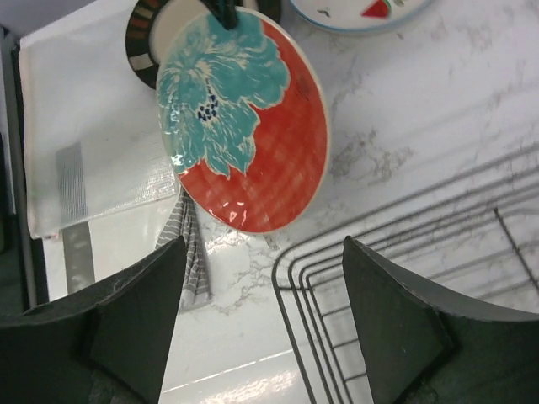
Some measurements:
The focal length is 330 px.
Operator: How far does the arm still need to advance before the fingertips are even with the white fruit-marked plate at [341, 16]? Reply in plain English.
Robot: To be level with the white fruit-marked plate at [341, 16], the gripper must still advance 367 mm.
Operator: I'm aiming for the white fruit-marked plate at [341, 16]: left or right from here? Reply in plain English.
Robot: Aligning the TCP with the white fruit-marked plate at [341, 16] requires a shift to the right.
